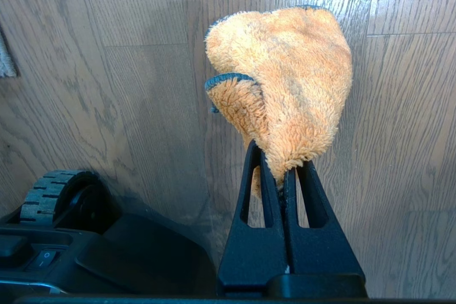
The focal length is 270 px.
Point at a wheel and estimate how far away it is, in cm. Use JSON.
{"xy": [59, 194], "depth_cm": 40.9}
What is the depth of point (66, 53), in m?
0.41
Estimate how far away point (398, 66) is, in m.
0.40
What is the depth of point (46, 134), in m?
0.48
